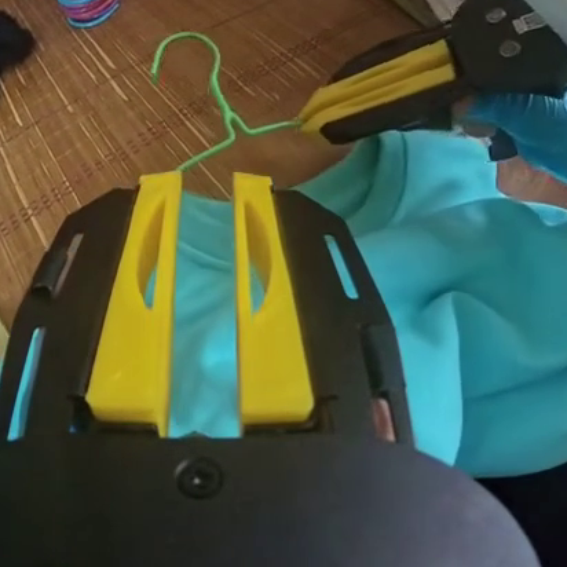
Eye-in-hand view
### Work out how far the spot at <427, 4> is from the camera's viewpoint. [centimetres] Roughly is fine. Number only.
42

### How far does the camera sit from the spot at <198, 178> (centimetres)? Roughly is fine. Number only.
35

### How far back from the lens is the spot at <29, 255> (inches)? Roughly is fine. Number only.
12

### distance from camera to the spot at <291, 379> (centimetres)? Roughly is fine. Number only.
7

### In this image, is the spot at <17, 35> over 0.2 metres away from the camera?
Yes

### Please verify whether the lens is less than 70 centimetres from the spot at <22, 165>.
Yes

